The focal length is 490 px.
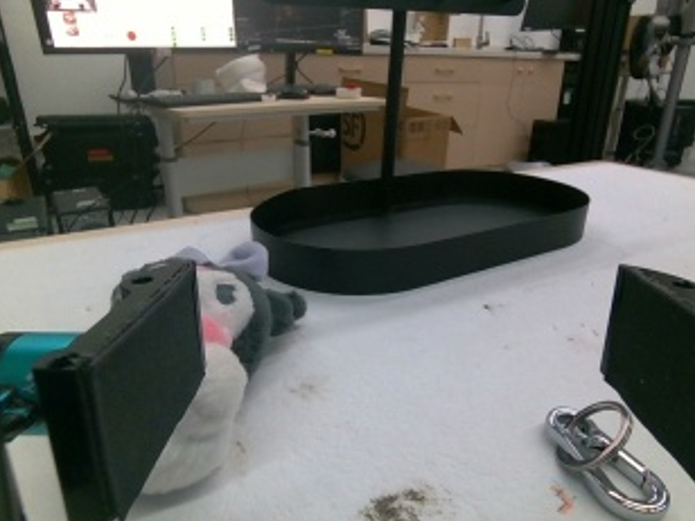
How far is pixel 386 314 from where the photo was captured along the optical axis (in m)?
0.278

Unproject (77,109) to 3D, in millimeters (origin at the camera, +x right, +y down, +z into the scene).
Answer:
(-1455, -817, 2658)

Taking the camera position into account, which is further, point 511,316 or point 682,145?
point 682,145

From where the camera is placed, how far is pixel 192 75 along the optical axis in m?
2.031

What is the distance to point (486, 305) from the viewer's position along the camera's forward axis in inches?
11.37

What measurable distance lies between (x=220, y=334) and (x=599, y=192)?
1.658 ft

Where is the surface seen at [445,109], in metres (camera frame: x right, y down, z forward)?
(0.592, -0.908, 2.938)

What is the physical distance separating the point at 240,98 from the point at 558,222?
138.1 centimetres

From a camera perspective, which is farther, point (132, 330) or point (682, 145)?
point (682, 145)

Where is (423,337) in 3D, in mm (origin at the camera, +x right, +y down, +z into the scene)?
(40, 40, 256)

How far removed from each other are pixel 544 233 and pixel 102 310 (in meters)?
0.300

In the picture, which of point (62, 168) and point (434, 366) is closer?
point (434, 366)

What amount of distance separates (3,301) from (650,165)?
152.37 inches

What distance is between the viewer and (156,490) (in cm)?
15.7

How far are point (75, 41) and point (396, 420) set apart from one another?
1.621 m

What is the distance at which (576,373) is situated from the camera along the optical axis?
22.6 cm

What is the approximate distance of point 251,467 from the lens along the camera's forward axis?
0.173 meters

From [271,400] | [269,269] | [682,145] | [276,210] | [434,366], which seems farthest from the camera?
[682,145]

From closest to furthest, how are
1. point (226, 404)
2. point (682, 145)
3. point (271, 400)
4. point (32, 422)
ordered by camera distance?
point (32, 422)
point (226, 404)
point (271, 400)
point (682, 145)

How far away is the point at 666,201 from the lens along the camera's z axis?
0.512 metres

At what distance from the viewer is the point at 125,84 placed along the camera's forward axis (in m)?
1.755

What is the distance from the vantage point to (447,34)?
2.914 metres

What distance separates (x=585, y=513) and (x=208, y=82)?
180.2cm
